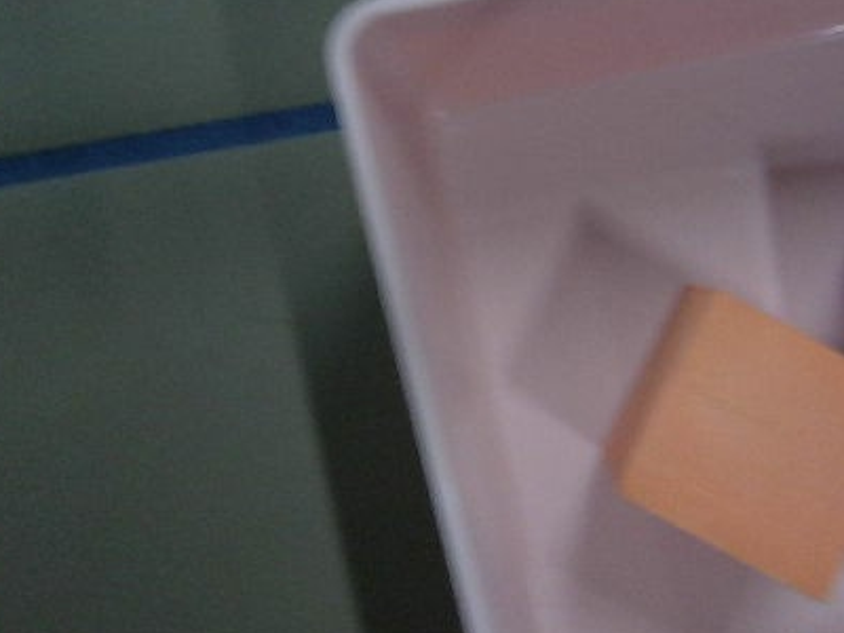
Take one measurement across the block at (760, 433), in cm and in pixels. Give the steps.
True size: about 6.2 cm
Edges: (706, 541), (809, 337)
Size in pixels = sqrt((809 - 706)^2 + (541 - 337)^2) = 229 px
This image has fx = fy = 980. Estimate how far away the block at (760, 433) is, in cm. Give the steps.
Distance = focal length * true size / size in pixels = 980 * 6.2 / 229 = 26.5 cm
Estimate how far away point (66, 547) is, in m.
0.33
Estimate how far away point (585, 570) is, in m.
0.32
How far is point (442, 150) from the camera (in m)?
0.33
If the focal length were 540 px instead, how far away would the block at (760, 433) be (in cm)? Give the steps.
Distance = focal length * true size / size in pixels = 540 * 6.2 / 229 = 14.6 cm
